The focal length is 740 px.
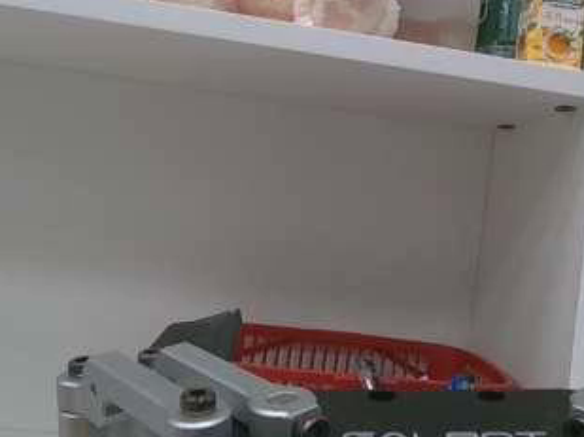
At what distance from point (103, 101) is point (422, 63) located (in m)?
0.344

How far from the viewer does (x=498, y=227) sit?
66.6cm

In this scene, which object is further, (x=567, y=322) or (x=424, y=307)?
(x=424, y=307)

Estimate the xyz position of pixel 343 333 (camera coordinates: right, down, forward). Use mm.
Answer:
(49, 107, 701)

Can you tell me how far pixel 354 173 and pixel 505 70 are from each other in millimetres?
254

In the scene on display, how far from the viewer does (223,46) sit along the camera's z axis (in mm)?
487

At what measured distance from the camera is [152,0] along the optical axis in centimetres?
46.4

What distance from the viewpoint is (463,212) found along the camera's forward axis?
71.5 centimetres

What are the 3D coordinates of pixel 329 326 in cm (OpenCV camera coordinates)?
(3.7, 10.1, 71.3)

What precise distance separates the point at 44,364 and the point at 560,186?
477 millimetres

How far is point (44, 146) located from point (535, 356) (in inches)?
18.32

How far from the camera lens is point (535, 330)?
1.808 feet

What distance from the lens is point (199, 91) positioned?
70.3 cm

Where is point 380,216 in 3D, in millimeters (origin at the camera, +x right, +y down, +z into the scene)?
(86, -2, 713)

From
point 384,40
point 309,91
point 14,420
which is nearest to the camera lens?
point 384,40

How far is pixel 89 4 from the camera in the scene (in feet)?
1.520

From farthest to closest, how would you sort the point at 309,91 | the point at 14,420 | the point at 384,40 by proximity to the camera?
the point at 14,420, the point at 309,91, the point at 384,40

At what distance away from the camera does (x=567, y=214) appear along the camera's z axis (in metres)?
0.516

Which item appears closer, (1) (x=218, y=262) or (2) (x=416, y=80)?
(2) (x=416, y=80)

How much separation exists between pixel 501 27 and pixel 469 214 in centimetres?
21.1

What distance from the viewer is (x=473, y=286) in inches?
28.22

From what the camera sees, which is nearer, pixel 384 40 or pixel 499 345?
pixel 384 40

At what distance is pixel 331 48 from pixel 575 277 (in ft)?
0.739
